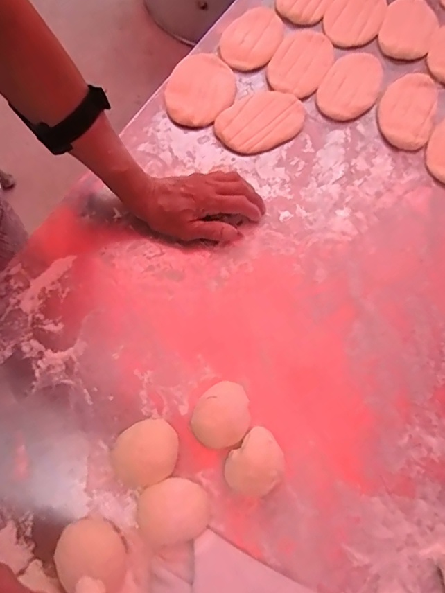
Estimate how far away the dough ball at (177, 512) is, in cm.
41.3
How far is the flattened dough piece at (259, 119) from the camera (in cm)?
59.2
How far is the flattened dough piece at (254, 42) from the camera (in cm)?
64.1
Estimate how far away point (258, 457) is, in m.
0.40
